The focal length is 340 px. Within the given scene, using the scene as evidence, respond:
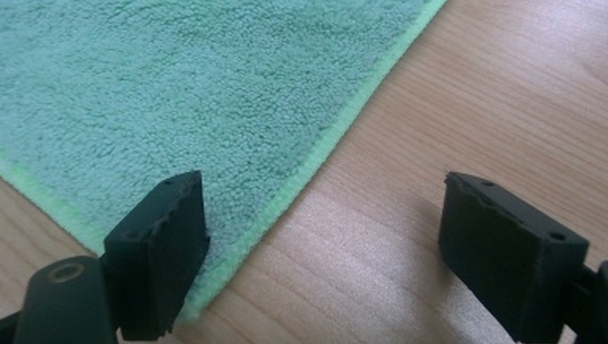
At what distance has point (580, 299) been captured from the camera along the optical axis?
0.202 feet

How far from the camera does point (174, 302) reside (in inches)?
2.76

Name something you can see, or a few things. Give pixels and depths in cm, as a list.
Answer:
- table (463, 86): 13.1 cm

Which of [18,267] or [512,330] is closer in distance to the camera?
[512,330]

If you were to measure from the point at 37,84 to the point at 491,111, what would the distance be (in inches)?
6.73

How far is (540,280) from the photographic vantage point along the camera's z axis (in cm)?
6.3

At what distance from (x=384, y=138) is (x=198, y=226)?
0.233 ft

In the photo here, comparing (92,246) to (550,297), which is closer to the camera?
(550,297)

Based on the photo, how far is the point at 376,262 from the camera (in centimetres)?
10.4

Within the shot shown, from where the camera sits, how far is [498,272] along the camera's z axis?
0.235 ft

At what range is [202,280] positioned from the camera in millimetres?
100

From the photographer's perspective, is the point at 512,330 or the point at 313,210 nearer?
the point at 512,330

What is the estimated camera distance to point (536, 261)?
6.3 centimetres

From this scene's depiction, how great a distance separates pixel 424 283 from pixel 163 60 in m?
0.11

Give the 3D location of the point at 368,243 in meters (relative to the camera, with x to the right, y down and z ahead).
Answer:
(0.020, 0.022, 0.106)

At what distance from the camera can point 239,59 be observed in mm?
123

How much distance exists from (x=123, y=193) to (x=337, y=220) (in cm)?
6.4

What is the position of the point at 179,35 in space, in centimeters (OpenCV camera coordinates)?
(-4.8, -5.2, 12.9)
